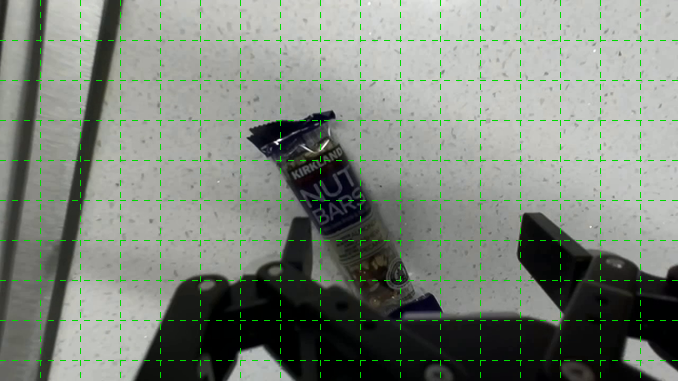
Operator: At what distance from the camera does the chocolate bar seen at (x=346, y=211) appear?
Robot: 22.0 centimetres
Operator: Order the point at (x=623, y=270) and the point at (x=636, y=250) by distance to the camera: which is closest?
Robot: the point at (x=623, y=270)
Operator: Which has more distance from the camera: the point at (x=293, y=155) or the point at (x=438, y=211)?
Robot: the point at (x=438, y=211)
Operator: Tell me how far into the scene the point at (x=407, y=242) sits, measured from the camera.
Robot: 25.2 centimetres
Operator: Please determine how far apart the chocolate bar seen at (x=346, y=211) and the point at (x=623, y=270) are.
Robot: 13.5 centimetres
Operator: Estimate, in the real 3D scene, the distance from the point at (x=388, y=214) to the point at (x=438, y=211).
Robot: 3.3 centimetres
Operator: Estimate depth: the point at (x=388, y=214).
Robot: 24.4 centimetres
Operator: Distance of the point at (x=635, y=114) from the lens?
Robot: 23.9 centimetres
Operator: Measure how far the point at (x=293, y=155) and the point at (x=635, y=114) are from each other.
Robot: 21.2 centimetres
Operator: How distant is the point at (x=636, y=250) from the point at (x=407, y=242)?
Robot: 16.8 centimetres
